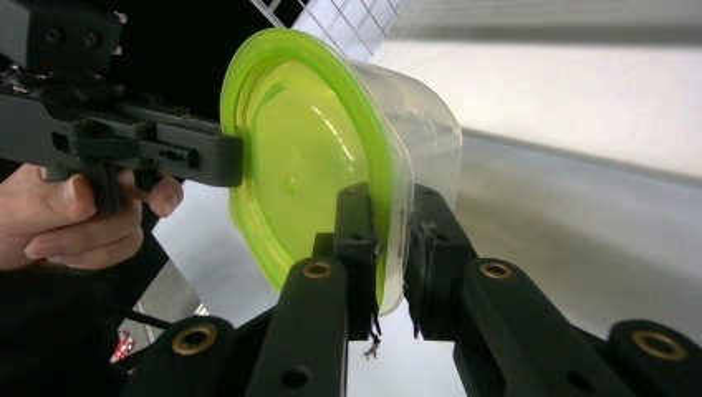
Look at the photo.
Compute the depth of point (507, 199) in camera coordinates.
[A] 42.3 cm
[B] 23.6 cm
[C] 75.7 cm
B
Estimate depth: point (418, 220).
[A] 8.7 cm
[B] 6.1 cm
A
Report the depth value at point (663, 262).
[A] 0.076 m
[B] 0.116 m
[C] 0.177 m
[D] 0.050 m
C
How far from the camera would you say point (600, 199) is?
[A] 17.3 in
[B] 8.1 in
B
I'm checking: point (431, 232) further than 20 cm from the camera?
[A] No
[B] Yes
A
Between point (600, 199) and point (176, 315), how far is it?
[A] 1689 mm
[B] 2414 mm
A
